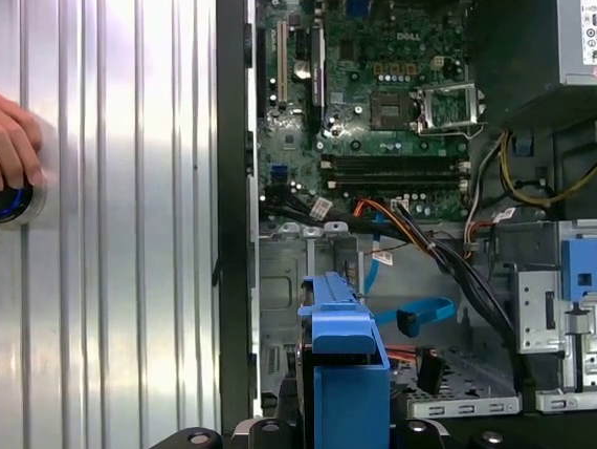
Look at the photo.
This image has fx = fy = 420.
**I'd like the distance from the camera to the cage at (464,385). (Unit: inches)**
The estimated depth of the cage at (464,385) from the camera is 13.6 in.

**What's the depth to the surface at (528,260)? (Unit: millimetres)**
The camera is separated from the surface at (528,260) by 343 mm.

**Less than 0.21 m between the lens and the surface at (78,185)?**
No

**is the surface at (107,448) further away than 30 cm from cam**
Yes

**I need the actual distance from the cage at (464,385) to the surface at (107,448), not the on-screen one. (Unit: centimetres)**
The 3D distance between the cage at (464,385) and the surface at (107,448) comes to 37.2 cm.

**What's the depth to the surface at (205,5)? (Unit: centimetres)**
Seen from the camera, the surface at (205,5) lies at a depth of 47.0 cm.

